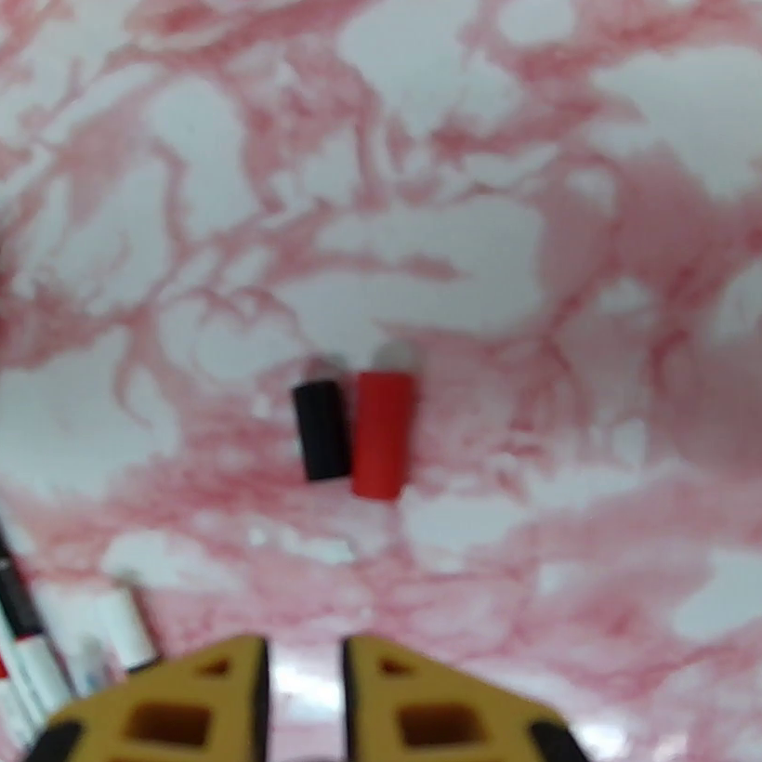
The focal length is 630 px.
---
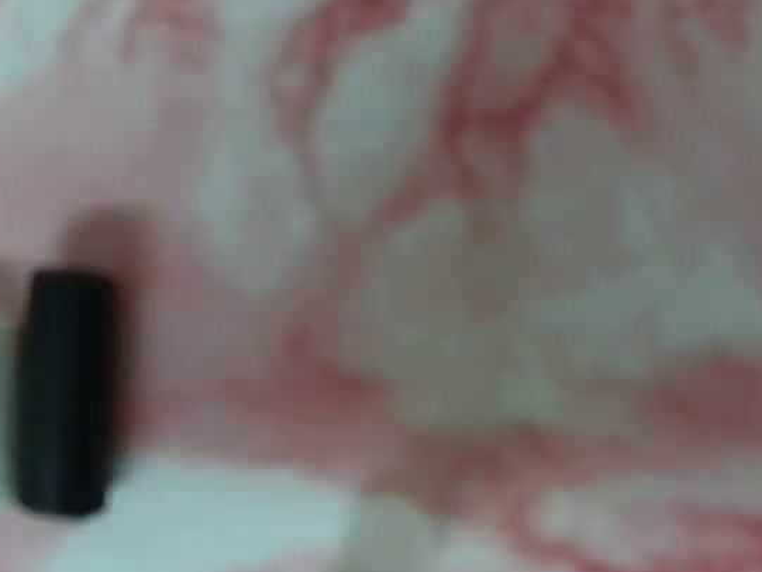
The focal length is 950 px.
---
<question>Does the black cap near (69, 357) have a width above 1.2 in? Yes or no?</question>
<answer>no</answer>
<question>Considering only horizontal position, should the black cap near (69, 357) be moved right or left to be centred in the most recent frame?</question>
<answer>right</answer>
